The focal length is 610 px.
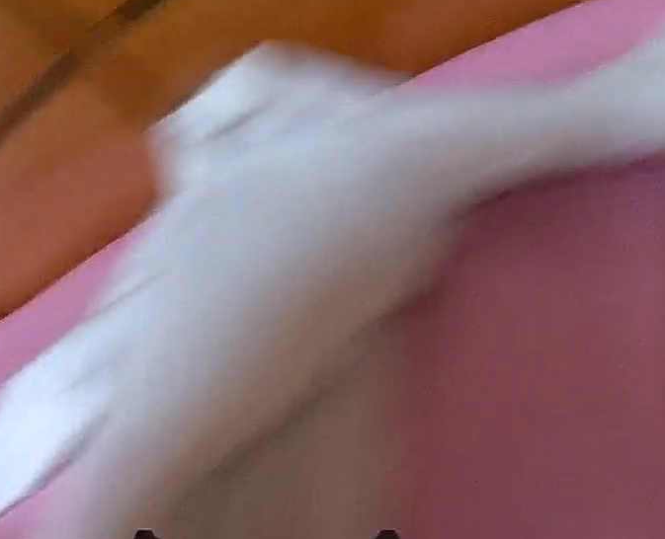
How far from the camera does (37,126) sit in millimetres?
476

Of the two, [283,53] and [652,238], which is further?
[283,53]

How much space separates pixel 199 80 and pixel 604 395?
387 mm

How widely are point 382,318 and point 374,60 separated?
0.276 metres

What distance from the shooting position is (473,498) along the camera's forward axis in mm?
190

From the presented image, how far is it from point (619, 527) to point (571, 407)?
45 millimetres

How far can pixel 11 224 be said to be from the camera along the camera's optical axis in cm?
55.3

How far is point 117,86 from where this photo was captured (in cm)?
45.9

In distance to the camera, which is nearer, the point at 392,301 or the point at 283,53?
the point at 392,301

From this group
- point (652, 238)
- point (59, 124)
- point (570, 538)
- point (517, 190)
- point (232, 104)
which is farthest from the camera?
point (59, 124)

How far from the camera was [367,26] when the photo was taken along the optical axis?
0.437 meters

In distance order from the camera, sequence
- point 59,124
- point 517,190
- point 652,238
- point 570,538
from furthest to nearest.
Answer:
point 59,124
point 517,190
point 652,238
point 570,538

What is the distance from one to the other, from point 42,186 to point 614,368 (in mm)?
506

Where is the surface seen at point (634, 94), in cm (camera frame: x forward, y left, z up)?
(25.5, -14.3, 8.9)

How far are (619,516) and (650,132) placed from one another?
0.168 metres

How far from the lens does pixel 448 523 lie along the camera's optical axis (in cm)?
18.9

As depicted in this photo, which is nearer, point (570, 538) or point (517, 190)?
point (570, 538)

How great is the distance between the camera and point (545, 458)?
0.186 metres

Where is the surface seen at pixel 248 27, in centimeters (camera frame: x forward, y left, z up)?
(43.1, 5.7, 18.5)

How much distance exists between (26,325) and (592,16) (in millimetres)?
519

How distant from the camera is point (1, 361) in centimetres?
50.1

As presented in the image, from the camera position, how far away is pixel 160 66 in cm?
45.0

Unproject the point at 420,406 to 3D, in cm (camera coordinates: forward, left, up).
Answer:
(22.2, -3.4, -5.0)
